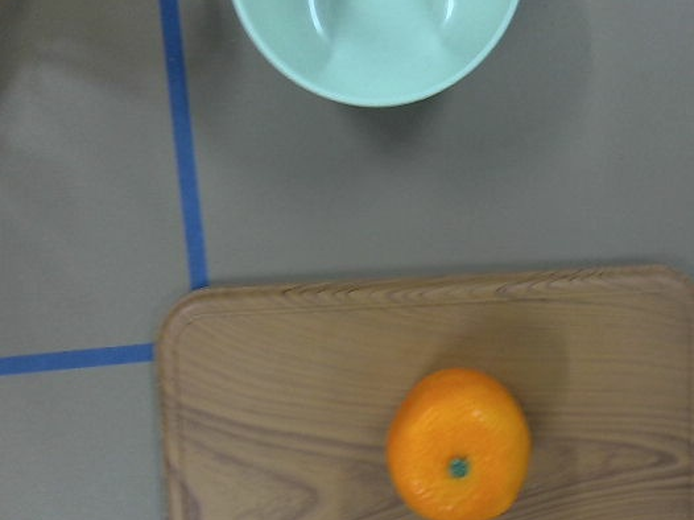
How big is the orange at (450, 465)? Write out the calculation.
Physical size ≈ 6.5 cm
Endpoints: (426, 516), (494, 379)
Size in the image = √((494 - 426)² + (516 - 379)²) = 153 px
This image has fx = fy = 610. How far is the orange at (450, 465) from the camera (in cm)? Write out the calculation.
Distance = focal length · physical size / size in the image = 610 · 6.5 / 153 = 25.9 cm
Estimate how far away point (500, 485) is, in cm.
25.9
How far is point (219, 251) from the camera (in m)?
0.278
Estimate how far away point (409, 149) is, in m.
0.275
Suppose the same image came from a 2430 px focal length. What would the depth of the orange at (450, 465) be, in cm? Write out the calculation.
Distance = focal length · physical size / size in the image = 2430 · 6.5 / 153 = 103.2 cm
